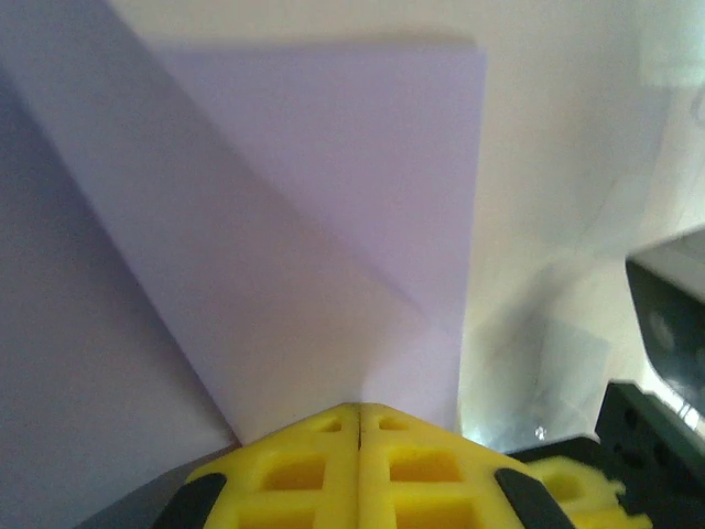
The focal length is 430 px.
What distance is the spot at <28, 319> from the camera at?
Approximately 0.050 m.

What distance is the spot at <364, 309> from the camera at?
Approximately 0.087 m.

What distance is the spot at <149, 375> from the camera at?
Approximately 0.062 m.

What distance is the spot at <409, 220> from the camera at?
Approximately 0.088 m.

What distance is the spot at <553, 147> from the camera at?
Approximately 0.117 m.

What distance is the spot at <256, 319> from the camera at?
Approximately 0.071 m.

